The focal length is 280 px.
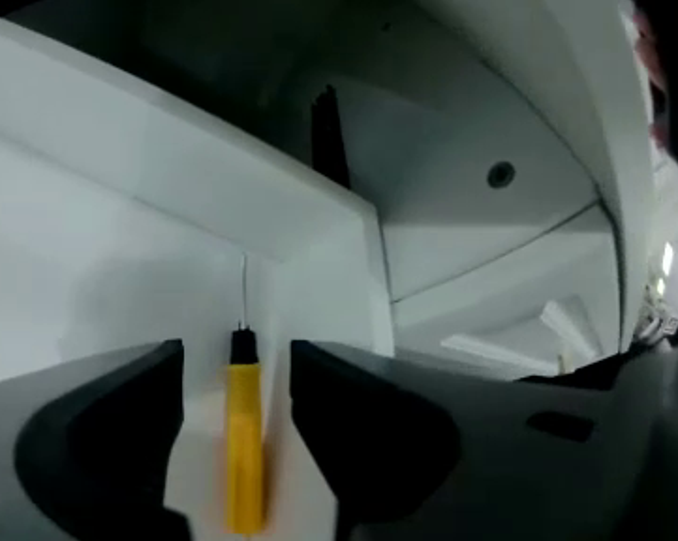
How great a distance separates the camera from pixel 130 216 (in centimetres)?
13.0

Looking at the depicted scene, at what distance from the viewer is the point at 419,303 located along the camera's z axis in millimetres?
162

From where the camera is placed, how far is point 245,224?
0.160 meters

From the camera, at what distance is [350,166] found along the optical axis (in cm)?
24.1

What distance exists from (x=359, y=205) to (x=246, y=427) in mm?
137

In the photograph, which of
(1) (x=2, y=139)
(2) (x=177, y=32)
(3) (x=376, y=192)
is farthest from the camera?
(2) (x=177, y=32)

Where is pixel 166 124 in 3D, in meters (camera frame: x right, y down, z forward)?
(-0.072, -0.062, 0.095)

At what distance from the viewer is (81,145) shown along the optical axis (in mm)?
94

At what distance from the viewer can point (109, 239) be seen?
0.119 meters

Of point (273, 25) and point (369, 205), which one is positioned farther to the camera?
point (273, 25)

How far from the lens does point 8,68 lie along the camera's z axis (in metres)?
0.047

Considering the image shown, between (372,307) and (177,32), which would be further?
(177,32)

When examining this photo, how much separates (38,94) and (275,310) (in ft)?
0.618

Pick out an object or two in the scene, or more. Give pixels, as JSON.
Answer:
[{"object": "yellow-handled screwdriver", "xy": [245, 457]}]

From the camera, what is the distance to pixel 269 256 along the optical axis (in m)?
0.190

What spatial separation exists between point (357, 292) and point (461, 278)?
0.051m

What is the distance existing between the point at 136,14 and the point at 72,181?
402 millimetres

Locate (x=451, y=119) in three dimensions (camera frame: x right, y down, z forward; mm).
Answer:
(77, -91, 169)
